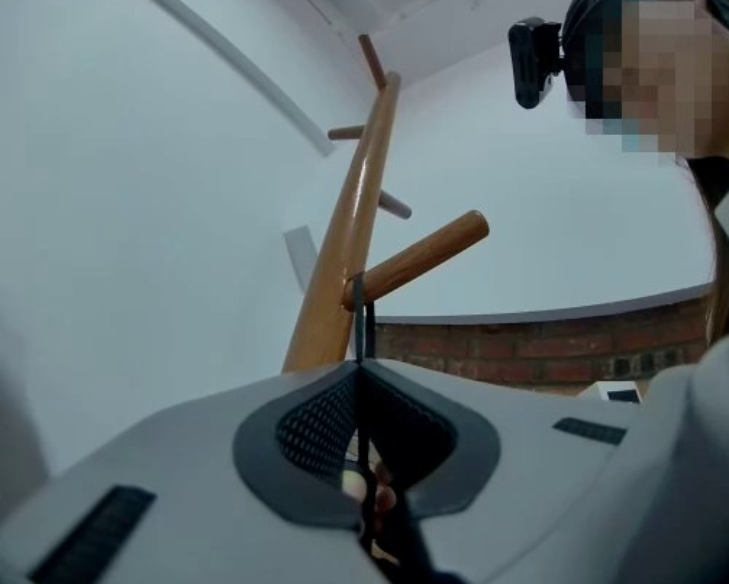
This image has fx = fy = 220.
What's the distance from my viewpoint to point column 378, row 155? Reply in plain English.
The depth is 0.168 metres.
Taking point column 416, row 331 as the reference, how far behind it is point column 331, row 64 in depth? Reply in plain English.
Depth difference is 0.156 metres.
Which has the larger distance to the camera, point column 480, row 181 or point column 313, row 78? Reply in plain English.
Point column 313, row 78, by depth.
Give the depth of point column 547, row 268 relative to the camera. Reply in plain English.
Point column 547, row 268 sits about 0.400 metres away.
